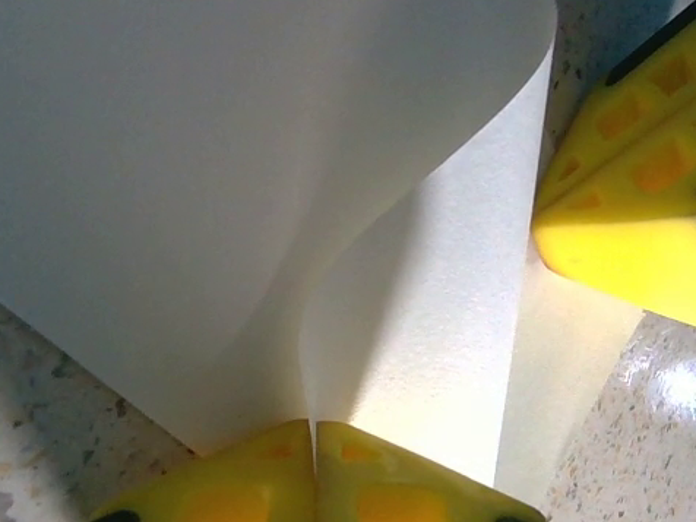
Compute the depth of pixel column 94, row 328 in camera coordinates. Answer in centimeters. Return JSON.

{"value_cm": 7}

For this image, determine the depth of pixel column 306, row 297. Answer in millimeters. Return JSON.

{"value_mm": 90}

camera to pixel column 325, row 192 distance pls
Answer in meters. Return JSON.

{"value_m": 0.09}

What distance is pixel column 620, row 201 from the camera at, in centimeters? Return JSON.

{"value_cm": 11}

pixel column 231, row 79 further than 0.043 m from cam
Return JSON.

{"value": true}

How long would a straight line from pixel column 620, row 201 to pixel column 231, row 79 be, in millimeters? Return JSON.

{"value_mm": 76}

